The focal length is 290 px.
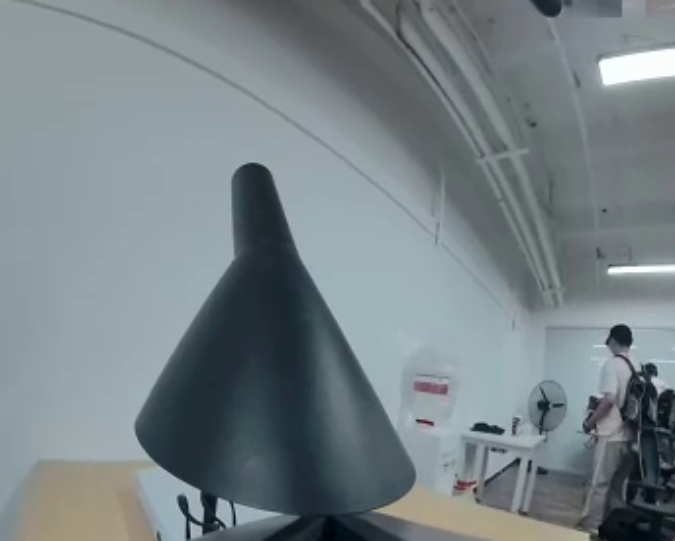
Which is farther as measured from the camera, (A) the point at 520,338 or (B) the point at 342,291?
(A) the point at 520,338

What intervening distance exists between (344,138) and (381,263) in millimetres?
689

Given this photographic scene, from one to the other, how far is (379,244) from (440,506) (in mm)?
1288

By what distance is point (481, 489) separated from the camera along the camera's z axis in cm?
227.3

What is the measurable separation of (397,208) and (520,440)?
6.633ft

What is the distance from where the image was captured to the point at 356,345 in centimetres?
137.2

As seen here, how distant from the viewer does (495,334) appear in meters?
3.06

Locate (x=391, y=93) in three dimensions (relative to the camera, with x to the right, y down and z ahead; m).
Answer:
(0.384, -1.282, 2.092)

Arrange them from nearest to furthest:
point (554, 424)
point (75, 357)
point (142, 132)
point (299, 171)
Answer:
point (75, 357)
point (142, 132)
point (299, 171)
point (554, 424)

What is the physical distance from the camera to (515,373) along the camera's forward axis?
370.9 cm

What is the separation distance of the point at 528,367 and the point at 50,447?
562.4 cm

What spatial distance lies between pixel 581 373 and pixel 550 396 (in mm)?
718

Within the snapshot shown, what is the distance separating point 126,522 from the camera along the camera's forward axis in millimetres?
320

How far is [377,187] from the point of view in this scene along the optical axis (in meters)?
1.72

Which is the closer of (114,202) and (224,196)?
(114,202)

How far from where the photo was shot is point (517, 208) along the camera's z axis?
256.6 cm

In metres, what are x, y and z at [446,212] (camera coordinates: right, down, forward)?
(0.867, -0.486, 2.400)

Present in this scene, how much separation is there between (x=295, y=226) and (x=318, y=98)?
0.75m

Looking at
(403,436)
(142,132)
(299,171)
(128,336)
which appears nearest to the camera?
(128,336)

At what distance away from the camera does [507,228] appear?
398.4 centimetres

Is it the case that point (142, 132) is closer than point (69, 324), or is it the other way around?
point (69, 324)

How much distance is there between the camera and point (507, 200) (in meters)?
2.54

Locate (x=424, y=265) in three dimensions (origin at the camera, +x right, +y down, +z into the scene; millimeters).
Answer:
(580, -44, 1986)
